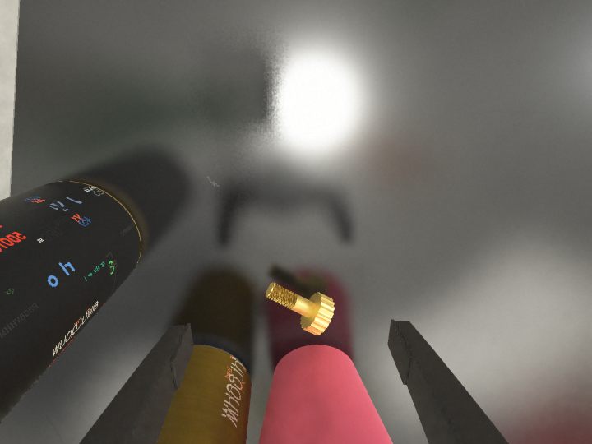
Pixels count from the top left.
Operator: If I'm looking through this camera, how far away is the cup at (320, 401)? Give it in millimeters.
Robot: 168
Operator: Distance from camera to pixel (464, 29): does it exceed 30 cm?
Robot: No
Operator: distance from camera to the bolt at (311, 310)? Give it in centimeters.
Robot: 18.8
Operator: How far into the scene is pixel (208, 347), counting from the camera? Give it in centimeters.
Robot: 20.7
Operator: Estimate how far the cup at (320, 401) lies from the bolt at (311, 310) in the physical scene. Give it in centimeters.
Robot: 4.8
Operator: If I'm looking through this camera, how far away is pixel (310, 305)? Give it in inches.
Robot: 7.4
